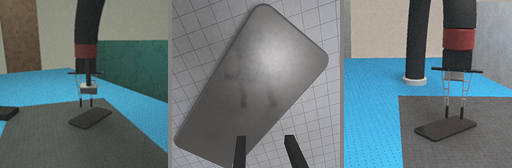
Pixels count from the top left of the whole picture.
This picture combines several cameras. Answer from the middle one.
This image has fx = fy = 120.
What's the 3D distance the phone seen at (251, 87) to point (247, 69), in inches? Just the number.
0.6

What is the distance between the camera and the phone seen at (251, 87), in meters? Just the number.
0.101

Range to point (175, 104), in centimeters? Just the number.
11.0

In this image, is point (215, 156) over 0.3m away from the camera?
no

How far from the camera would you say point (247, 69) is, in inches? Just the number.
3.8

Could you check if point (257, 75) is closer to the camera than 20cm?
yes

